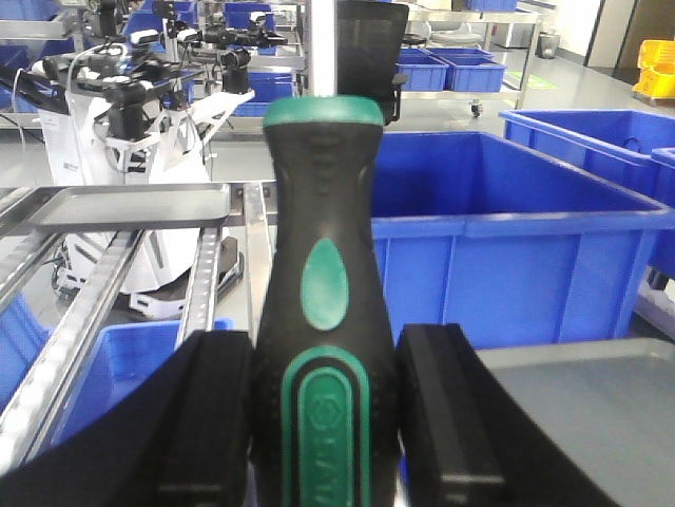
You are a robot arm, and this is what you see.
> Next, the distance between the spot at pixel [528, 361] and the spot at pixel [428, 463]. Use cm. Reply in plain English.
The spot at pixel [528, 361] and the spot at pixel [428, 463] are 53.8 centimetres apart.
> what depth is the spot at pixel [458, 186] at
Use cm. Reply in plain English.
The spot at pixel [458, 186] appears at a camera distance of 97.4 centimetres.
> Tell me whether the spot at pixel [528, 361] is closer to the camera than the spot at pixel [62, 149]. (yes/no)
Yes.
> Say which is nearer to the lens: the spot at pixel [22, 334] or the spot at pixel [587, 297]. Reply in plain English.
Of the spot at pixel [22, 334] and the spot at pixel [587, 297], the shallower in depth is the spot at pixel [587, 297].
> Tell me the distance from the camera to the spot at pixel [428, 463]. Use cm. Reply in plain English.
In camera coordinates, the spot at pixel [428, 463] has a depth of 7.5 centimetres.
> Q: distance between the spot at pixel [587, 297] and the spot at pixel [98, 211]? Use cm. Reply in plain English.
distance from the spot at pixel [587, 297] to the spot at pixel [98, 211] is roughly 82.0 centimetres
> In this picture, how far from the camera is the spot at pixel [98, 211]? Use cm. Reply in plain English.
The picture puts the spot at pixel [98, 211] at a depth of 97.0 centimetres.
